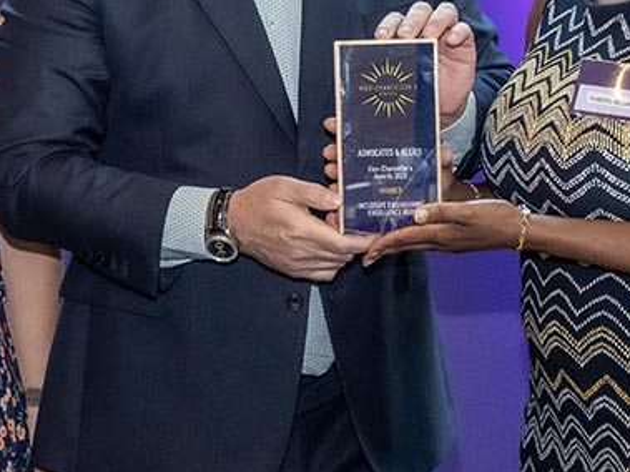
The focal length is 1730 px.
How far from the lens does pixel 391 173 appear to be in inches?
92.2

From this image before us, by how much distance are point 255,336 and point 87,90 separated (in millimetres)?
422

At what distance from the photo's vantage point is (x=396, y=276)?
2.56m

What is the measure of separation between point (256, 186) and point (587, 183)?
17.8 inches

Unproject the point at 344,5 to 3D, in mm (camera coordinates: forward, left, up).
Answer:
(2469, -43, 331)

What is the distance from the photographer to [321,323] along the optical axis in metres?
2.52

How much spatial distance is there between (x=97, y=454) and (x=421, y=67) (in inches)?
28.3

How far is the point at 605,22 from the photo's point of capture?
2.40m

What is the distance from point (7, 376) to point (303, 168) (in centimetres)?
64

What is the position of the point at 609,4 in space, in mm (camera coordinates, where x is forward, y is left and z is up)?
(2437, -416, 328)

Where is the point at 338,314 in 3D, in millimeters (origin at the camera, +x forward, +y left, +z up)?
(2486, -33, -112)

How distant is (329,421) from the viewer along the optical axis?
2525 millimetres

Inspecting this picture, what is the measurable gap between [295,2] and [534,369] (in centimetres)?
63

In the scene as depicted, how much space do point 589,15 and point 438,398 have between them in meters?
0.62

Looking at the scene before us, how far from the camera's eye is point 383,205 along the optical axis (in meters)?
2.34

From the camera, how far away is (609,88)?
92.2 inches

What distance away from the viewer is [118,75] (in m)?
2.44

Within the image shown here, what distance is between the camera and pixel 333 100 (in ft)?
7.99
